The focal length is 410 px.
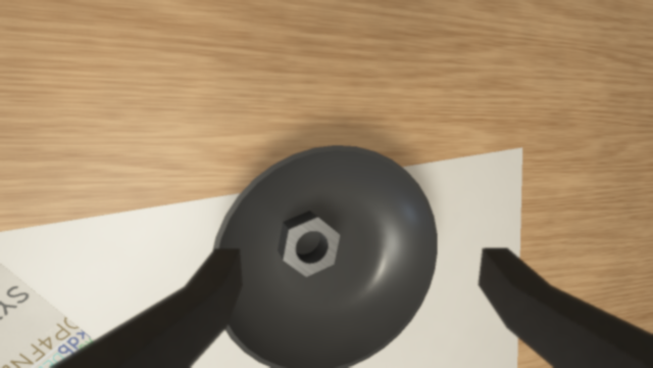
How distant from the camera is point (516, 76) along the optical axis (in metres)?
0.29

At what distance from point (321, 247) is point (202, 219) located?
0.07 metres

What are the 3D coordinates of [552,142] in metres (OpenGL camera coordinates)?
(0.174, 0.032, -0.312)

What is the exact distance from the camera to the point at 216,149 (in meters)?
0.23

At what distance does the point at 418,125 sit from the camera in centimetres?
27.2

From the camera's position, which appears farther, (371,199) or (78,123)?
(371,199)

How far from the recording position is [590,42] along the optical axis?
305mm

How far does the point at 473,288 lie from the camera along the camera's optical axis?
315mm

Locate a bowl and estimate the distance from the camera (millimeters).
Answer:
(361, 274), 275 millimeters

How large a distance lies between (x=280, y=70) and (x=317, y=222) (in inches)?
3.60

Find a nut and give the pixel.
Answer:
(318, 254)

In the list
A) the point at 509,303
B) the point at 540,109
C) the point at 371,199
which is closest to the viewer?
the point at 509,303

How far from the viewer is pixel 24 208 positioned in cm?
20.8

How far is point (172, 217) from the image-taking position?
0.23m

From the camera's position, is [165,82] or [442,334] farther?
[442,334]

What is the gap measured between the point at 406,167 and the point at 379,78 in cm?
6.2

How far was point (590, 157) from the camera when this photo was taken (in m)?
0.33

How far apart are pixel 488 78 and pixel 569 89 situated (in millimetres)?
76

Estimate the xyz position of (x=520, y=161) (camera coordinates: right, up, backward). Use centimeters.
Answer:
(14.6, 1.7, -30.5)
